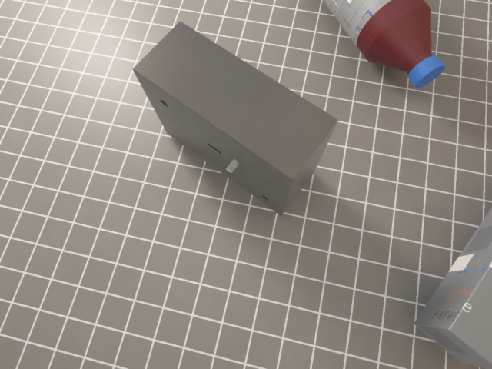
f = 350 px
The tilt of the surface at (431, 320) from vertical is 0°.
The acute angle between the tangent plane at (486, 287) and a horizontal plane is 0°.
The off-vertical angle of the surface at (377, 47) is 11°.
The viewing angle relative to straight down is 18°.
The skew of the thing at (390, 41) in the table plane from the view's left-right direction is 64°.
